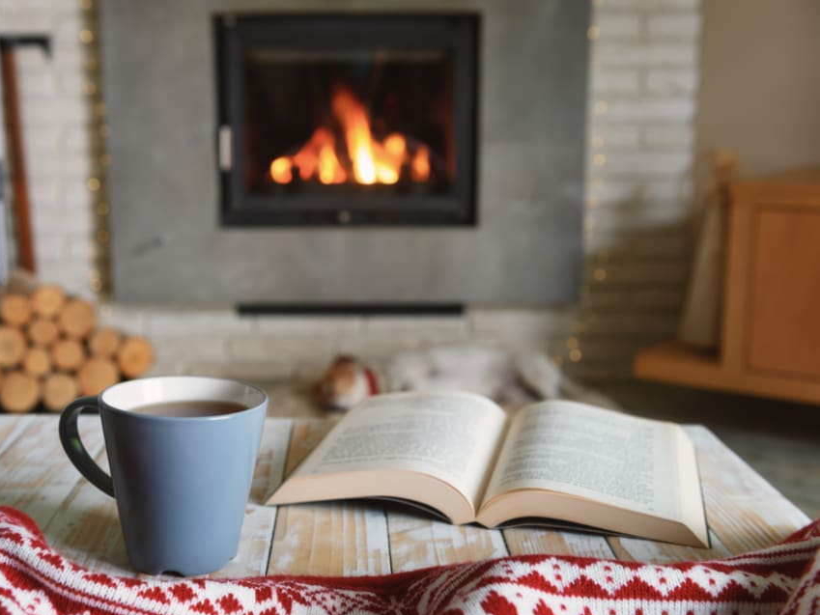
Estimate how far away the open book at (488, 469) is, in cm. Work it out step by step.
Edge pixels: (266, 500), (710, 541)
Real size ≈ 34.8 cm
Size in the image = √((710 − 266)² + (541 − 500)²) = 446 px
Focal length ≈ 950 px
Distance = focal length × real size / size in the image = 950 × 34.8 / 446 = 74.1 cm
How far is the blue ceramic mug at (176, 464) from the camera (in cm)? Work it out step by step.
Edge pixels: (58, 431), (263, 431)
Real size ≈ 12.8 cm
Size in the image = 263 − 58 = 205 px
Distance = focal length × real size / size in the image = 950 × 12.8 / 205 = 59.3 cm
